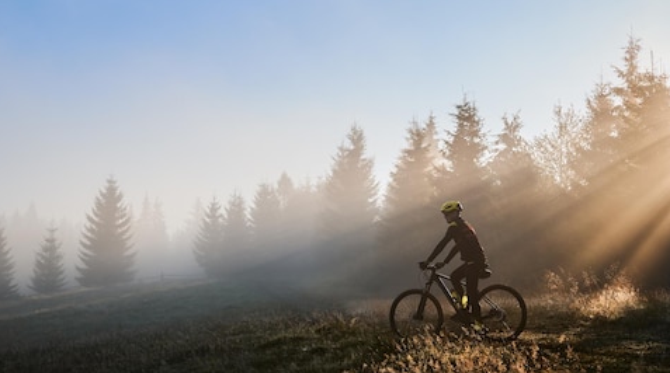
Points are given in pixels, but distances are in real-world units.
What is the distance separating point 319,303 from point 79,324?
1761 cm

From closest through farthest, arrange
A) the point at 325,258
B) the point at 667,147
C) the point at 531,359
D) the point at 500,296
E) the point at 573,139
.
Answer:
the point at 531,359
the point at 500,296
the point at 667,147
the point at 573,139
the point at 325,258

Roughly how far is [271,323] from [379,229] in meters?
22.9

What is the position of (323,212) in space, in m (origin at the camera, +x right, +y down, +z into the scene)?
(-1.09, 2.69, 51.52)

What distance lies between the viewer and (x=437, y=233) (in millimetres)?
33272

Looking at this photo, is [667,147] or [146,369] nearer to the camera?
[146,369]

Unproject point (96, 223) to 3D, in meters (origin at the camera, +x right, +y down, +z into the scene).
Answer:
(-31.30, 4.86, 67.34)

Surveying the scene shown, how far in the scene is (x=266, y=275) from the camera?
201 ft

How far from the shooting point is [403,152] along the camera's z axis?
42.6 metres

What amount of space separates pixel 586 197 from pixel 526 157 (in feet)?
32.7

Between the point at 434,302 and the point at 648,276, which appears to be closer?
the point at 434,302

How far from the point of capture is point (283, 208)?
79950 millimetres

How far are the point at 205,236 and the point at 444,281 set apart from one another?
2738 inches

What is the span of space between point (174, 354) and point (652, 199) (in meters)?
22.3

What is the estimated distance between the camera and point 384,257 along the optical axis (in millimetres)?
36226

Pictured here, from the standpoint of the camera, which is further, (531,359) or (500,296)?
(500,296)

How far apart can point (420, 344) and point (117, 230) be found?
66541 mm

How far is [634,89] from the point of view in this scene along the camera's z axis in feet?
90.9

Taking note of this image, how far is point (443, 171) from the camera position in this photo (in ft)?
113

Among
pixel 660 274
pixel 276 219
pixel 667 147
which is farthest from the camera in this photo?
pixel 276 219

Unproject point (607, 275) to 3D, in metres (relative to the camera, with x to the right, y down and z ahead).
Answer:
(10.79, 3.54, 18.91)

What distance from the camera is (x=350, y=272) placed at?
137 feet

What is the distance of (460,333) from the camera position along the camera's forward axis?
10448 millimetres
